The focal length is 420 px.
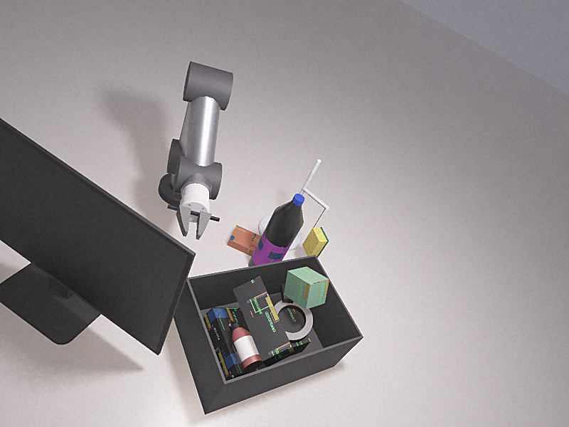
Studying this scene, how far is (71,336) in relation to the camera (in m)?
0.95

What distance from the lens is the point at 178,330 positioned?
105.9cm

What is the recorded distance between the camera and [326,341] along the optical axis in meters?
1.17

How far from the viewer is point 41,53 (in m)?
1.64

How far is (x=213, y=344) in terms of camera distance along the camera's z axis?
1.00 m

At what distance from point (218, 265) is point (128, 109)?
76.0cm

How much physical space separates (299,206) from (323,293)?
23.3 cm

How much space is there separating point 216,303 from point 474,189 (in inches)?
63.33

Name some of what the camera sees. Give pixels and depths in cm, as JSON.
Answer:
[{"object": "sponge", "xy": [315, 242], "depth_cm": 124.7}, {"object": "box", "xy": [306, 287], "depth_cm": 104.3}, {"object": "bottle", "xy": [279, 233], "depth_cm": 113.9}]

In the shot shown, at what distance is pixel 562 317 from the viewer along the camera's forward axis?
1.70 metres

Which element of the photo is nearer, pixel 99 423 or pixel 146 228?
pixel 146 228

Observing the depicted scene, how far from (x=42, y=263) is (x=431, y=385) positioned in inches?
42.94

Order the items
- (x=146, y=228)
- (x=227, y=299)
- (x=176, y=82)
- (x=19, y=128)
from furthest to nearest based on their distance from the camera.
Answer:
(x=176, y=82) > (x=19, y=128) > (x=227, y=299) > (x=146, y=228)

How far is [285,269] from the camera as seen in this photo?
3.799ft

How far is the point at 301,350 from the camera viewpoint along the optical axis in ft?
3.72

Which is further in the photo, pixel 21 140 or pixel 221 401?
pixel 221 401

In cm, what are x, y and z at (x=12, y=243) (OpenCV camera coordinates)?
(-62.0, 6.7, 95.6)

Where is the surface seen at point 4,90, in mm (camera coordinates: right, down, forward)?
(-951, -417, 1426)
